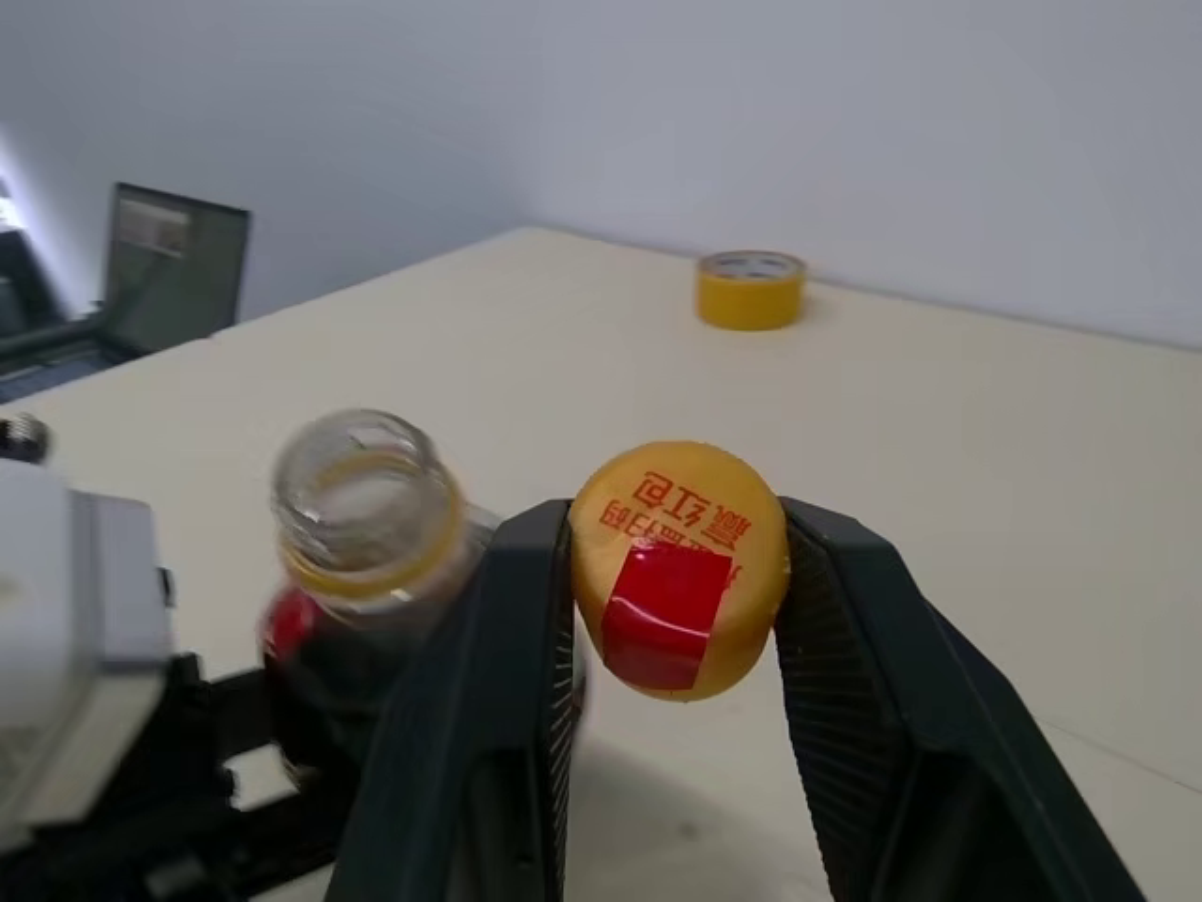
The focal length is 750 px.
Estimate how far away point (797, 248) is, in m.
0.64
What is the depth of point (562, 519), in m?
0.09
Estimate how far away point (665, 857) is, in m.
0.22
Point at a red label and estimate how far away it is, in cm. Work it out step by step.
Pixel: (669, 587)
Edges: (636, 685), (683, 546)
Apparent span = sqrt((683 - 636)**2 + (685 - 546)**2) = 147 px
Physical span ~ 1.7 cm
Depth = focal length * physical span / apparent span = 750 * 1.7 / 147 = 8.7 cm
